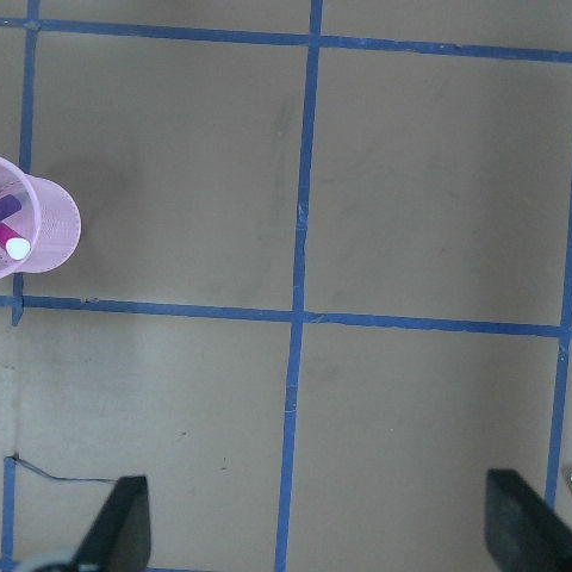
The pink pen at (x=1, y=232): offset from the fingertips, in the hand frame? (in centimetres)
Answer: 21.2 cm left, then 6.9 cm up, then 25.6 cm forward
